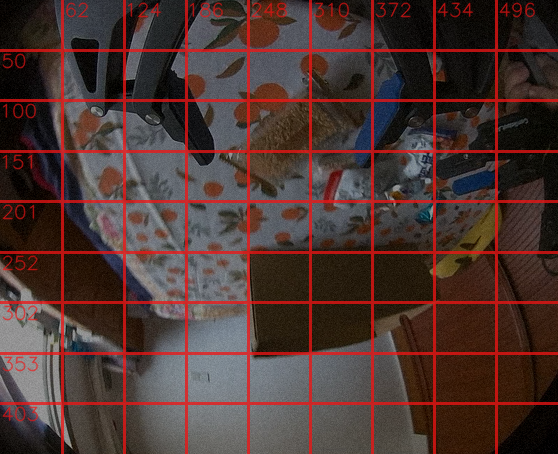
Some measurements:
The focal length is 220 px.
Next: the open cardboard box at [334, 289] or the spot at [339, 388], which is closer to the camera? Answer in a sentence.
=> Of the spot at [339, 388] and the open cardboard box at [334, 289], the one nearer the lens is the open cardboard box at [334, 289].
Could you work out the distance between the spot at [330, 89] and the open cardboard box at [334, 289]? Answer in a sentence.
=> The direct distance between the spot at [330, 89] and the open cardboard box at [334, 289] works out to 22.9 cm.
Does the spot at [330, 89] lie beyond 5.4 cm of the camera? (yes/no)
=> yes
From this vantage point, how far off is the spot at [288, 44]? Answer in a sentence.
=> The distance from the camera to the spot at [288, 44] is 11.2 cm.
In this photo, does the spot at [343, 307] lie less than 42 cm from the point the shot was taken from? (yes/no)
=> yes
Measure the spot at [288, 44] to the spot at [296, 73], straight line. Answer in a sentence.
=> The distance from the spot at [288, 44] to the spot at [296, 73] is 2.5 cm.
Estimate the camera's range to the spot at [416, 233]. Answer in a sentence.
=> From the viewpoint of this photo, the spot at [416, 233] is 33.0 cm away.
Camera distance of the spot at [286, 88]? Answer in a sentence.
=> The spot at [286, 88] sits 14.0 cm from the camera.
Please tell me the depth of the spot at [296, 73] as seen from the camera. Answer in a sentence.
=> Looking through the camera, the spot at [296, 73] is about 13.1 cm away.
